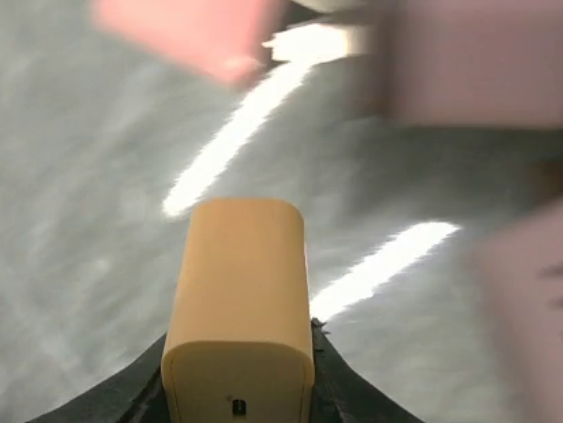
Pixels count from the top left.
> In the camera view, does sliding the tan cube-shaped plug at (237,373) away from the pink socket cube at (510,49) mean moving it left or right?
Left
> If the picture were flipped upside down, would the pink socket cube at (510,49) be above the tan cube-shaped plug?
No
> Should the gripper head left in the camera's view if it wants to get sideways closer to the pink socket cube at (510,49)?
No
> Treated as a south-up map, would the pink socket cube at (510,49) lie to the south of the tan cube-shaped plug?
Yes
